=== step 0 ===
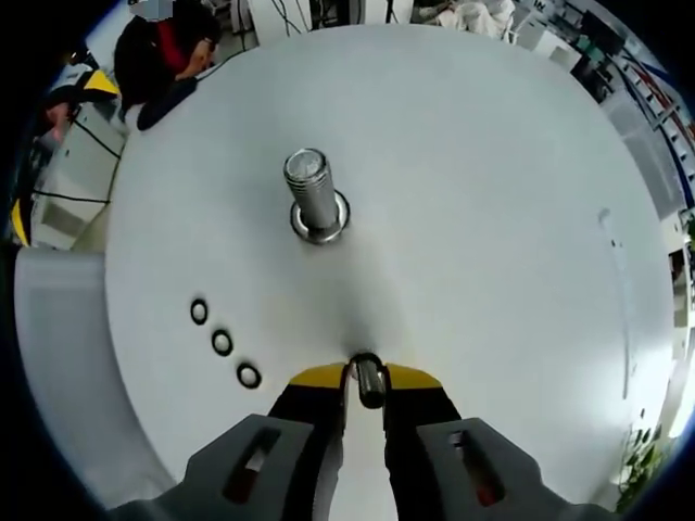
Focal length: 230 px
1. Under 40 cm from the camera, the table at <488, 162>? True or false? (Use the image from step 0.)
True
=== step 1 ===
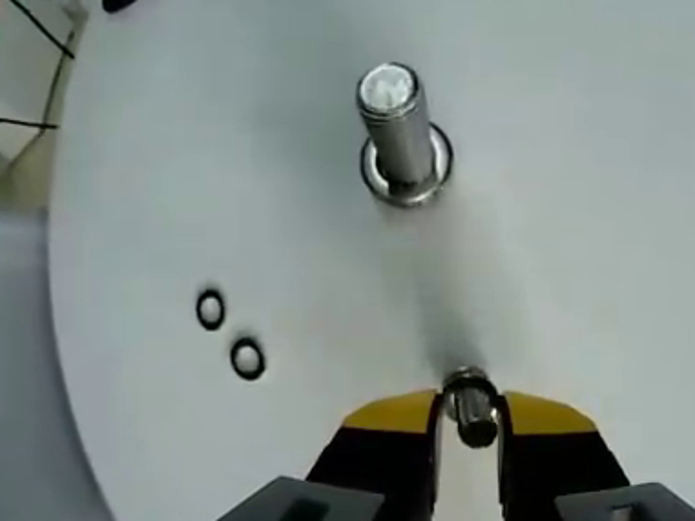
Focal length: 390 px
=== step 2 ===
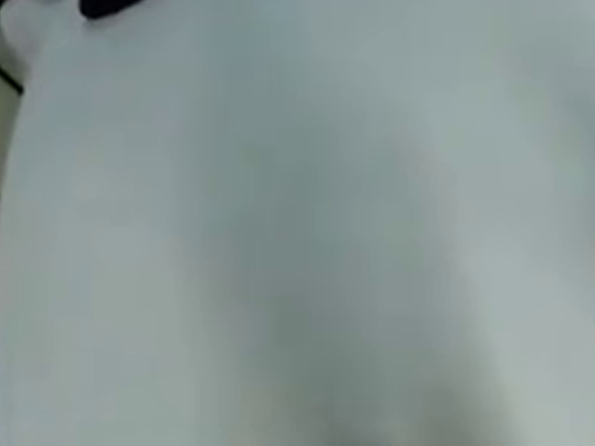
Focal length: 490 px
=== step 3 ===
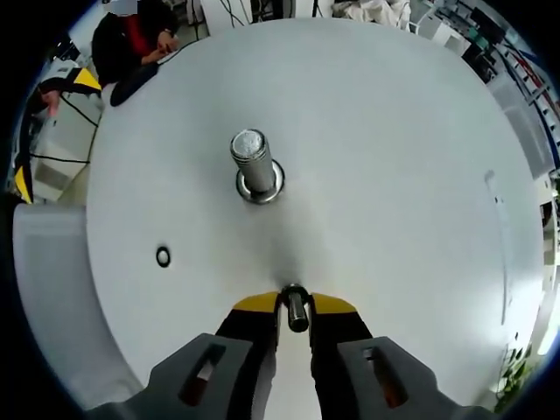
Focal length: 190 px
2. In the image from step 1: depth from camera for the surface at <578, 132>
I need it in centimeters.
14.4
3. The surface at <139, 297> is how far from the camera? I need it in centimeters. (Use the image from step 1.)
19.4
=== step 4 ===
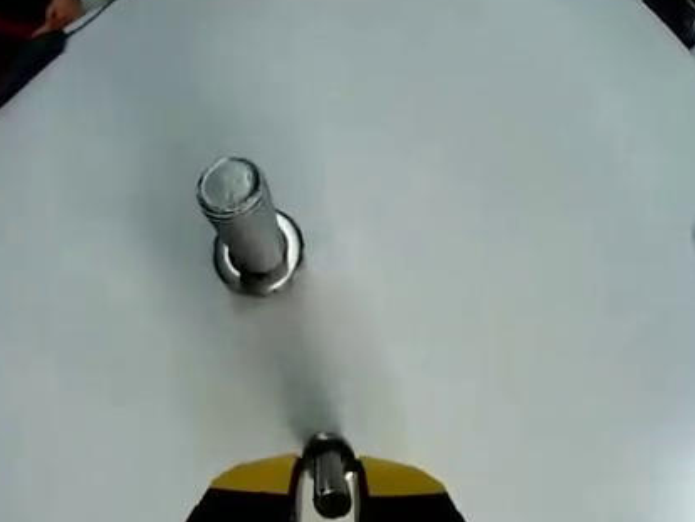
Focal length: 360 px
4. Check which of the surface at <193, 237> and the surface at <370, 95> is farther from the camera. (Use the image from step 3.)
surface at <370, 95>
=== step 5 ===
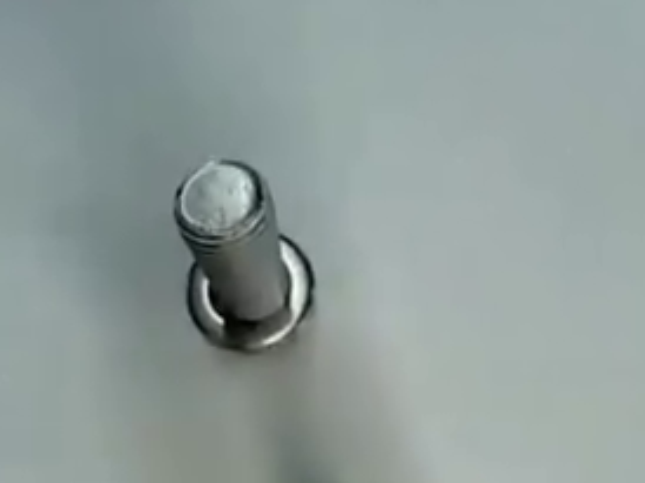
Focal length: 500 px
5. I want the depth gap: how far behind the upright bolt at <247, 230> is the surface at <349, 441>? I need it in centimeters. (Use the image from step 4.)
3.2
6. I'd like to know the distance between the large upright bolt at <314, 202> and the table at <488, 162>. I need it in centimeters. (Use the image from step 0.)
16.5
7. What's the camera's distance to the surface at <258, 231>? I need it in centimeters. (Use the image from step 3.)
14.4
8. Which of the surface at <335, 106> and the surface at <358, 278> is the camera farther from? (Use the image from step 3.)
surface at <335, 106>
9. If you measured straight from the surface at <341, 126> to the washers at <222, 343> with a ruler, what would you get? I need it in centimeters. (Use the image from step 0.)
19.4
